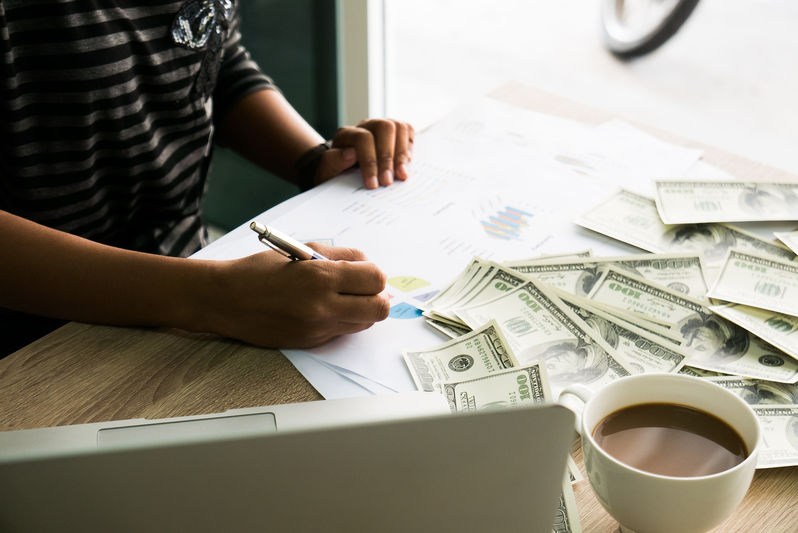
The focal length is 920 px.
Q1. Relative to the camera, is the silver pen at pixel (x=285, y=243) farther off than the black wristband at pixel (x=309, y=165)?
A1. no

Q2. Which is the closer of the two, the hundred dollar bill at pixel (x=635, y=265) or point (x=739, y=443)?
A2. Closer: point (x=739, y=443)

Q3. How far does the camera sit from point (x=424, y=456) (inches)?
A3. It's roughly 16.7 inches from the lens.

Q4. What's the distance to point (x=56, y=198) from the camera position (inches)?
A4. Roughly 31.4 inches from the viewpoint.

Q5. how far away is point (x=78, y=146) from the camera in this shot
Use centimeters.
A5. Looks like 79.0 centimeters.

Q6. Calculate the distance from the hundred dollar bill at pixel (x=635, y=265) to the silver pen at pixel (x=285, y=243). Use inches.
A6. Roughly 10.8 inches.

